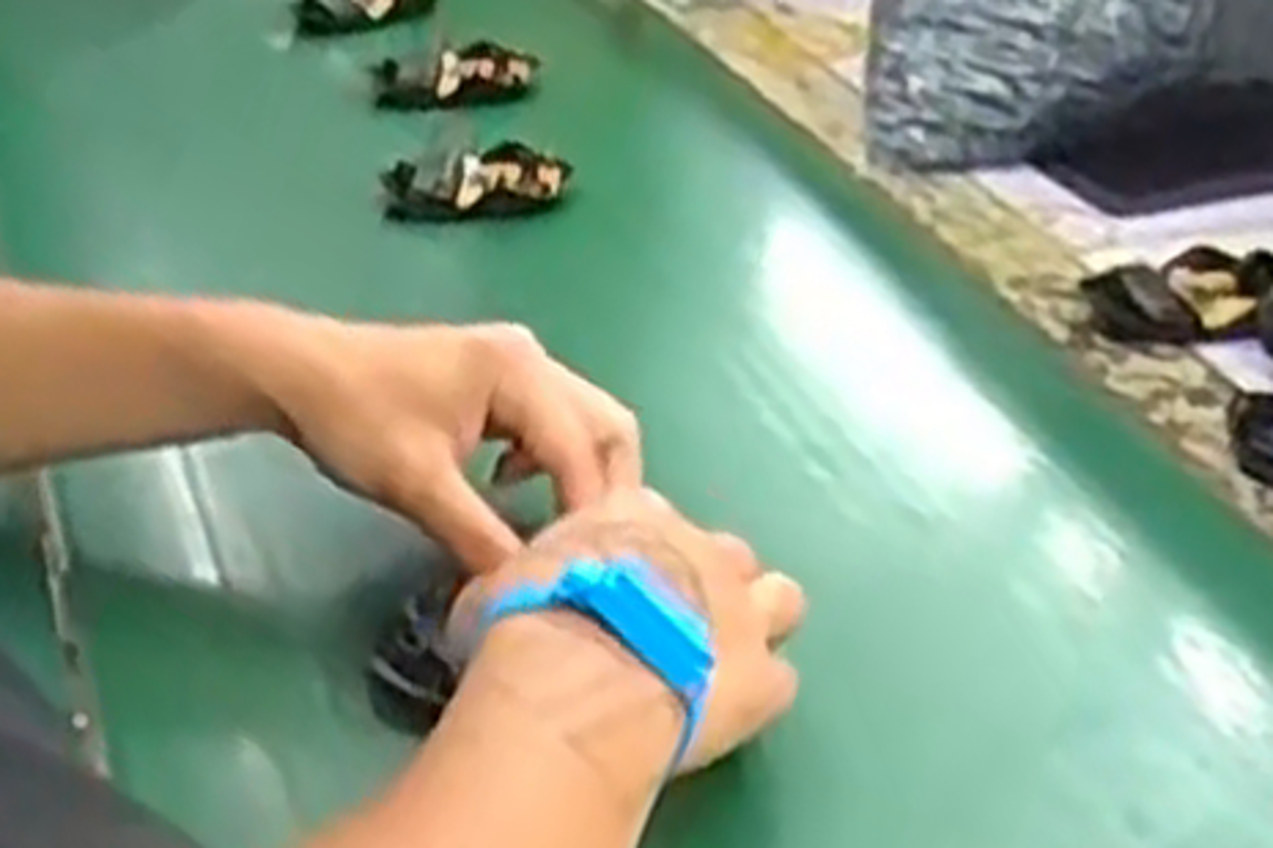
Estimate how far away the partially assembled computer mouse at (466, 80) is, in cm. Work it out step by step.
Edges: (373, 86), (541, 66)
True size ≈ 9.5 cm
Apparent size = √((541 − 373)² + (86 − 66)²) = 169 px
Focal length ≈ 2000 px
Depth = focal length × true size ÷ apparent size = 2000 × 9.5 ÷ 169 = 112.4 cm
